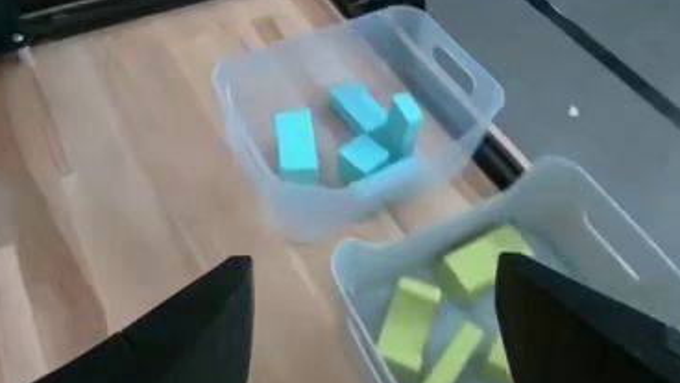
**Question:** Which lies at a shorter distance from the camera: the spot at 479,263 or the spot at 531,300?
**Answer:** spot at 531,300

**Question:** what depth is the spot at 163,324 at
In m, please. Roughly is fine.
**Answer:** 0.08

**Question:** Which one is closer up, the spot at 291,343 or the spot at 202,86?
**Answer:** spot at 291,343

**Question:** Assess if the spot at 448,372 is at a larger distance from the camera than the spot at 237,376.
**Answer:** yes

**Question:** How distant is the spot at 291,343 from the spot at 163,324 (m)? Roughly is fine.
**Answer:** 0.34

